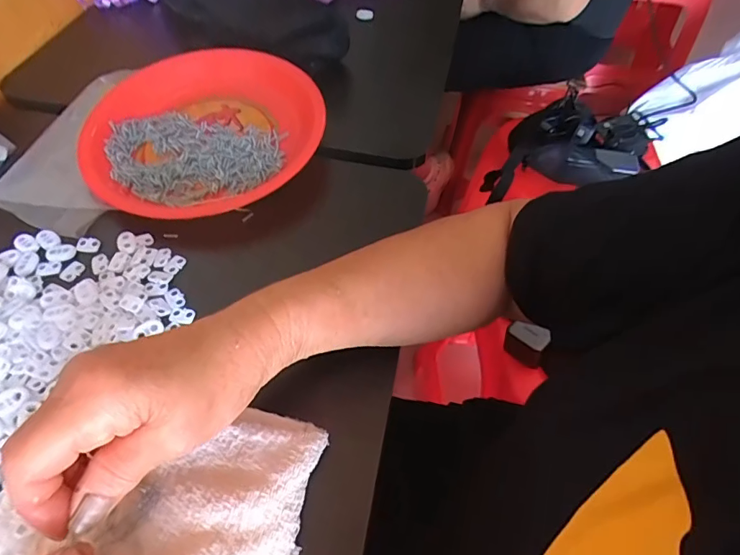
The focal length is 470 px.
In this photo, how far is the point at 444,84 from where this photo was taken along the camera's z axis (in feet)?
3.31

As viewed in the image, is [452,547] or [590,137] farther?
[590,137]

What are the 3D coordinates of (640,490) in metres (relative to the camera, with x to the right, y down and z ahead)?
(0.116, 0.092, 0.202)

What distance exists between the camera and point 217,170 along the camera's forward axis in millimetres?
438

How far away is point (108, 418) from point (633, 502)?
22.7 cm

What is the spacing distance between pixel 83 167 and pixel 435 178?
3.279 feet

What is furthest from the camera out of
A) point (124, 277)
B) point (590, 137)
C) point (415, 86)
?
point (415, 86)

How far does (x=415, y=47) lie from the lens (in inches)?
34.32

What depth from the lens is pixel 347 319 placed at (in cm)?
28.1

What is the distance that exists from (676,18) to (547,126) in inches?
50.96

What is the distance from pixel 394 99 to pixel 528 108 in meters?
0.34

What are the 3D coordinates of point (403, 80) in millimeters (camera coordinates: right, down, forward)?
(74, -431, 1026)

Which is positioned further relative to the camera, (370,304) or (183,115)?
(183,115)

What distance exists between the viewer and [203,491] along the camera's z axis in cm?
27.1

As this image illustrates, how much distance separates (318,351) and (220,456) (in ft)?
0.29

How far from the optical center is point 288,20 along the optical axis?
0.54m

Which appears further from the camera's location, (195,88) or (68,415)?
(195,88)

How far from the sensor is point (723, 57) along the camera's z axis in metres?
1.18

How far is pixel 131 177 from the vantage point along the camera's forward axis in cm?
43.0

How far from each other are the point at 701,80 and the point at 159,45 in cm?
127.9

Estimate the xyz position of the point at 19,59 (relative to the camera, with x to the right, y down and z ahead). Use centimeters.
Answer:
(-40.8, -25.4, 54.8)

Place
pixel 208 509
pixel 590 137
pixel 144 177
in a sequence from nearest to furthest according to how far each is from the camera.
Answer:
pixel 208 509 < pixel 144 177 < pixel 590 137

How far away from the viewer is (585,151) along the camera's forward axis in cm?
84.0
